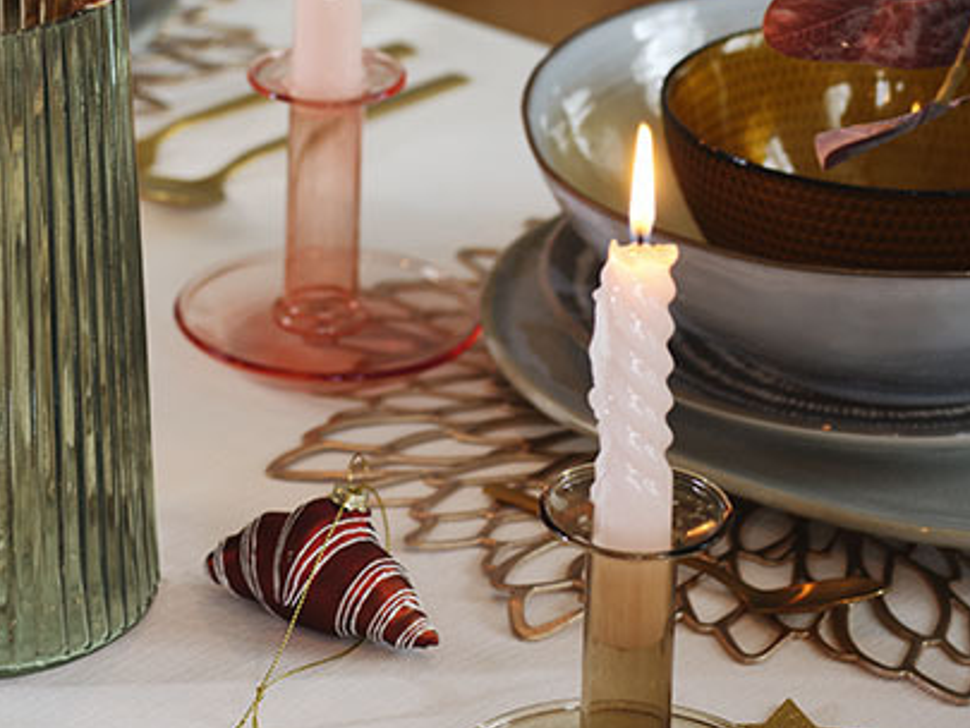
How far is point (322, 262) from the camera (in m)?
1.499
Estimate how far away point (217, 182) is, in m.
1.625
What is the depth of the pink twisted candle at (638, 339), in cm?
118.7
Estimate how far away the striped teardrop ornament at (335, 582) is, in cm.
131.4
